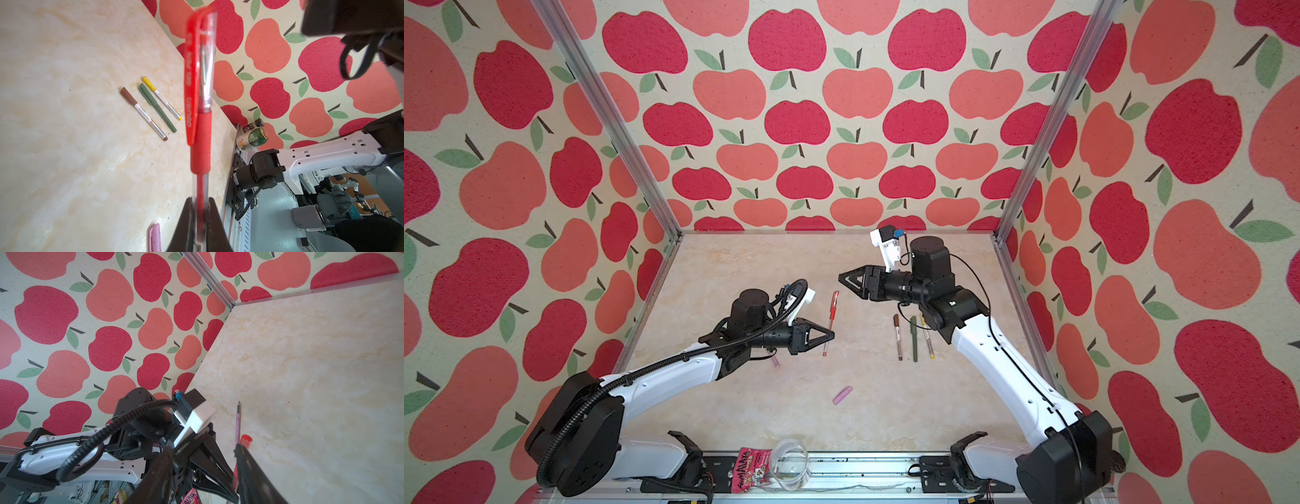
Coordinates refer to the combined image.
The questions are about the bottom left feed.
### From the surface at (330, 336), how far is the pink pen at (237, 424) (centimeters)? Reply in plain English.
Straight-line distance, the surface at (330, 336) to the pink pen at (237, 424): 33.6 cm.

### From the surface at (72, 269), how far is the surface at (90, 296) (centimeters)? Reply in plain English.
Straight-line distance, the surface at (72, 269) to the surface at (90, 296): 8.4 cm.

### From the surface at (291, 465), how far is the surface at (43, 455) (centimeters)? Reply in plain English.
Straight-line distance, the surface at (291, 465) to the surface at (43, 455): 50.9 cm.

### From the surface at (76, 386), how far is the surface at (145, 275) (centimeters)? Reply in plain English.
Straight-line distance, the surface at (76, 386) to the surface at (145, 275): 51.8 cm.

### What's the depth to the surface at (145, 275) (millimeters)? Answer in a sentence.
The range from the camera to the surface at (145, 275) is 600 mm.

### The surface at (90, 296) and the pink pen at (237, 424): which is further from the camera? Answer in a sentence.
In this photo, of the surface at (90, 296) and the pink pen at (237, 424), the more distant one is the surface at (90, 296).

